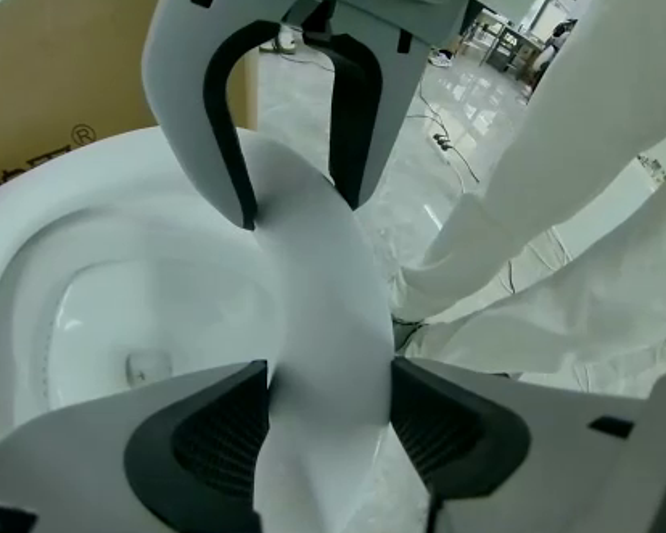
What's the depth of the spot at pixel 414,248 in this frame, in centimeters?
80.0 centimeters
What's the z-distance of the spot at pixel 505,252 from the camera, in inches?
15.1 inches
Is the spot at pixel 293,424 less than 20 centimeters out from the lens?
yes
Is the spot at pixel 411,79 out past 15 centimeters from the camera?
no
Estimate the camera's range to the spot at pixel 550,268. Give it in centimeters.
91.6 centimeters
